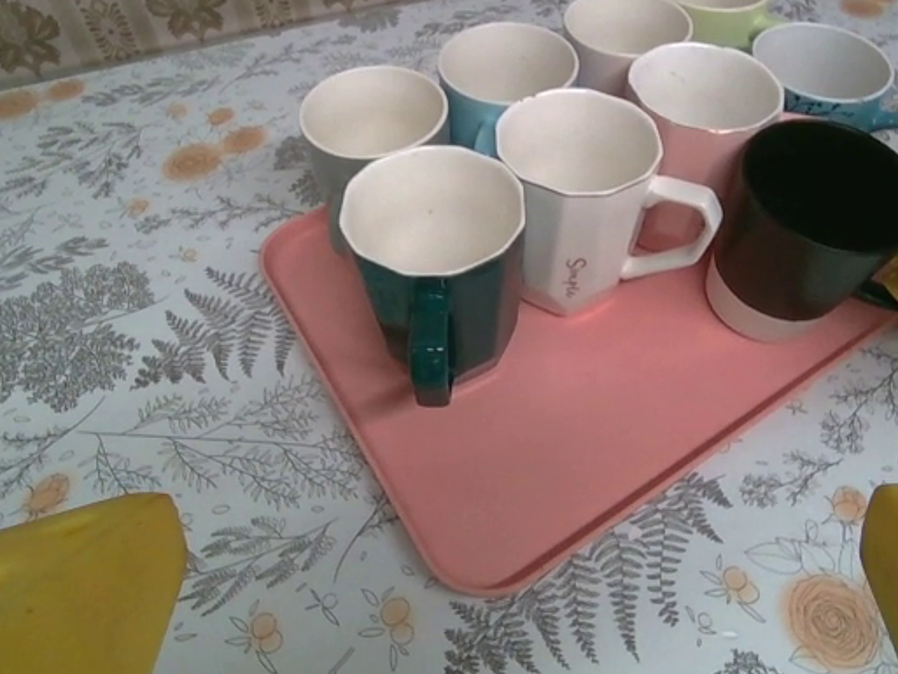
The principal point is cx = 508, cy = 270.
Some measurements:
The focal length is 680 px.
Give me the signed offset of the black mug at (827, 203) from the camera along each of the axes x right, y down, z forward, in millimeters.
(174, -36, 371)

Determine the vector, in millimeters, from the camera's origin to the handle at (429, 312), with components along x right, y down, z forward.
(-32, 17, 281)

